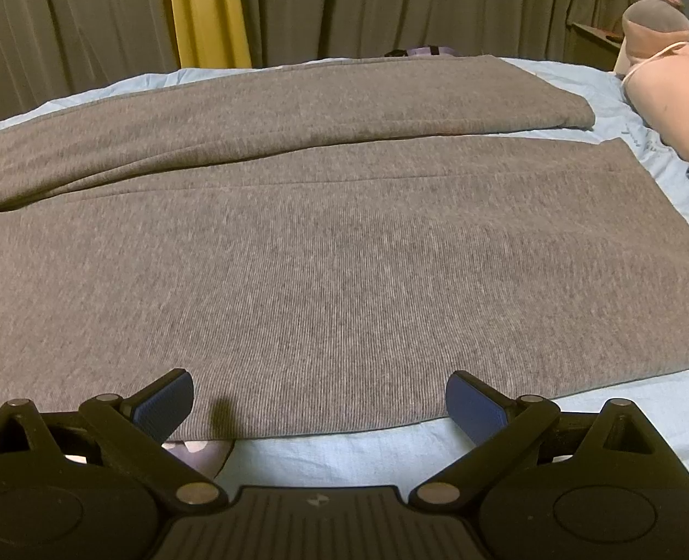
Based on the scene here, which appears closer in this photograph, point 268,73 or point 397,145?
point 397,145

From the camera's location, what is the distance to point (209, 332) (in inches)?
8.04

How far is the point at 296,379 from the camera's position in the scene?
187mm

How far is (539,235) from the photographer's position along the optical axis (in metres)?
0.244

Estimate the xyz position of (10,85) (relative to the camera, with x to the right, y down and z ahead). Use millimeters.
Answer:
(-1153, -689, 933)

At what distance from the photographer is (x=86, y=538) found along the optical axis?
39 mm

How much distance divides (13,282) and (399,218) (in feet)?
0.939

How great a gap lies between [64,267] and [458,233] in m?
0.268

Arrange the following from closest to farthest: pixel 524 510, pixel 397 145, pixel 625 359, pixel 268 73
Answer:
pixel 524 510 < pixel 625 359 < pixel 397 145 < pixel 268 73

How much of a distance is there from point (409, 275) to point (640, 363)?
0.146 metres

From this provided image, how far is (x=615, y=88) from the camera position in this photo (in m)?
0.456

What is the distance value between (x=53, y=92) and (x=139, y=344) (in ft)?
4.561

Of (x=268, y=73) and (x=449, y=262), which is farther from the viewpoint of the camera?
(x=268, y=73)

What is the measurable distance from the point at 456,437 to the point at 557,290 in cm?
10.9

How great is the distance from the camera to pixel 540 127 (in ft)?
1.165

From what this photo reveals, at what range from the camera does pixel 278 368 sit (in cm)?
19.0

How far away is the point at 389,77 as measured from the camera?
424 mm

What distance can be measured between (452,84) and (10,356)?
48.3 centimetres

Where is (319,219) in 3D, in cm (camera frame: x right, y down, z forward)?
(-1.6, -3.8, 25.2)

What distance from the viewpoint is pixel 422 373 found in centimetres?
18.8

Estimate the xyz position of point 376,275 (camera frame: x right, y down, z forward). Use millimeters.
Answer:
(18, -2, 229)

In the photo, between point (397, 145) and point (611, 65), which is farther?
point (611, 65)

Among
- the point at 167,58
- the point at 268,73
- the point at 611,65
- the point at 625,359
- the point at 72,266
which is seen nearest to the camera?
the point at 625,359
